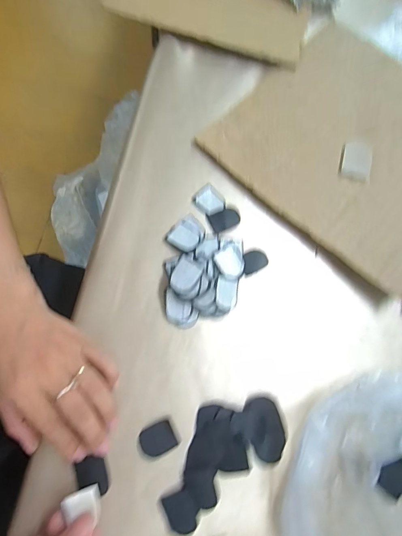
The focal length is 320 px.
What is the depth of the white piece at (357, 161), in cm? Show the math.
Edge pixels: (355, 141), (355, 181)
Actual size ≈ 4.7 cm
Size in the image = 181 - 141 = 40 px
Depth = focal length · actual size / size in the image = 320 · 4.7 / 40 = 37.6 cm
